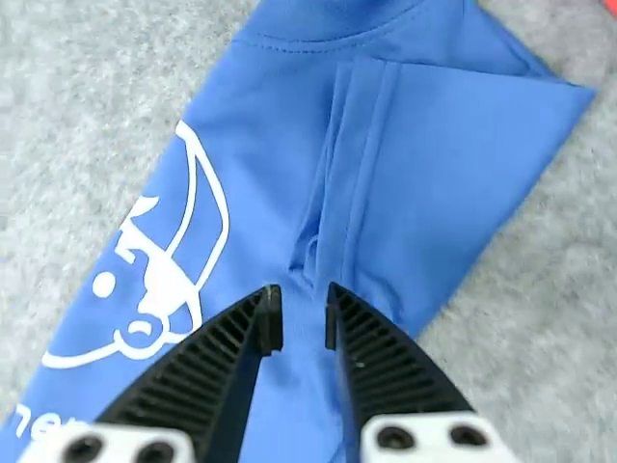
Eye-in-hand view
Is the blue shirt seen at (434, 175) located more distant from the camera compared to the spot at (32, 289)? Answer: Nope
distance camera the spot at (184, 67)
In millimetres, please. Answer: About 219mm
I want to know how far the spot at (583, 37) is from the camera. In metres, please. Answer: About 0.195m
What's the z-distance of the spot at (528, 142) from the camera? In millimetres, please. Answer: About 185mm
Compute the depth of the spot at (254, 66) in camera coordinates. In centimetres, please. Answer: About 20.3cm
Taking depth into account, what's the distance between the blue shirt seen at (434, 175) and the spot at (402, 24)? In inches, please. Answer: About 2.6in
